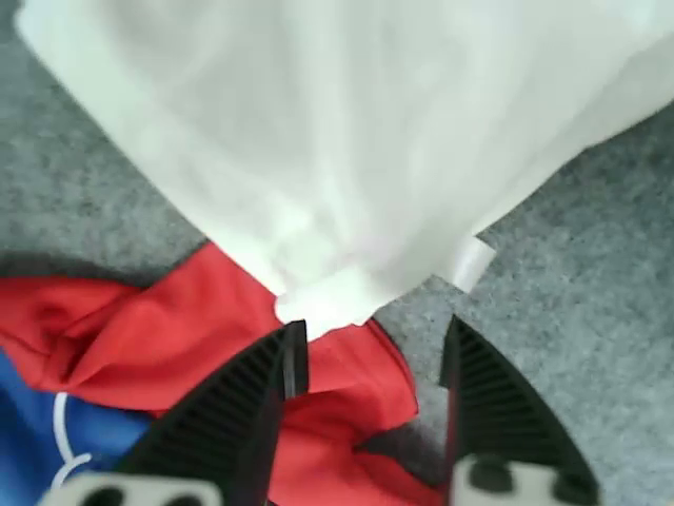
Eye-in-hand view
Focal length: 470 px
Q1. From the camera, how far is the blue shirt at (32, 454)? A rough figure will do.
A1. About 16 centimetres from the camera.

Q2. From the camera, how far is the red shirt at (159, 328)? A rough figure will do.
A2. About 16 centimetres from the camera.

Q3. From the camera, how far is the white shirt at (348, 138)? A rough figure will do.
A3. About 15 centimetres from the camera.

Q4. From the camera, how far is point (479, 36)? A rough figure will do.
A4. About 14 centimetres from the camera.

